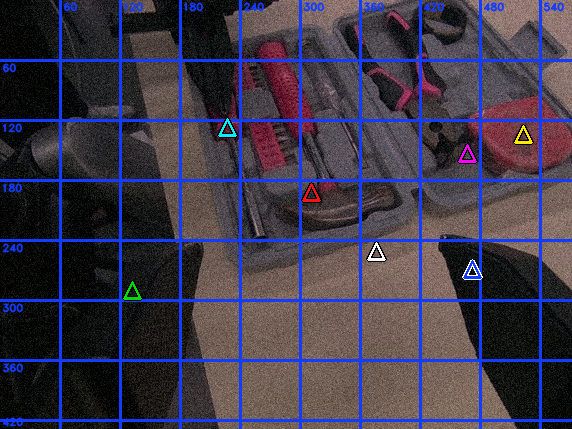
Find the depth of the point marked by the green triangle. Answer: 7 cm
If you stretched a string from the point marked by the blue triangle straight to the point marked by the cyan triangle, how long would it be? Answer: 20 cm
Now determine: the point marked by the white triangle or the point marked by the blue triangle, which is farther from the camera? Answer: the point marked by the white triangle
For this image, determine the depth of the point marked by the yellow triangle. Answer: 23 cm
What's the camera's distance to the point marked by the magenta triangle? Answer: 24 cm
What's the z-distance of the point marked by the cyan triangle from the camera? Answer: 25 cm
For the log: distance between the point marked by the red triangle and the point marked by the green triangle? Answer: 17 cm
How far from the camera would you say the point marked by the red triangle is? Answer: 23 cm
